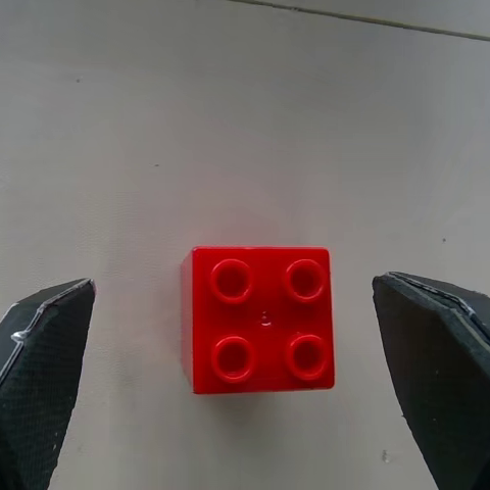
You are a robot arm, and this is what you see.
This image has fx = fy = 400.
Width-wise, the red cube at (259, 317) comes in at 3.6 centimetres.
The photo places the red cube at (259, 317) at a depth of 9.9 centimetres.
